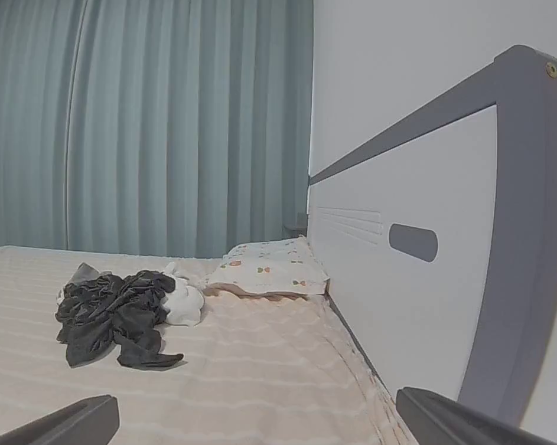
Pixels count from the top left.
Along the viewing direction, how far away is the spot at pixel (366, 359)? No need to be exact. Tell me briefly. Close to 544 mm.
Which has the lower depth value, the spot at pixel (102, 43) or the spot at pixel (507, 384)? Answer in a sentence. Pretty sure it's the spot at pixel (507, 384).
Find the distance between the spot at pixel (20, 127) and the camera. No need to be exact. Tell me briefly. 1869 mm.
Tell me the distance between the spot at pixel (279, 60) and the spot at pixel (394, 137). No need to be exact. Tell me briefly. About 1698 mm apart.
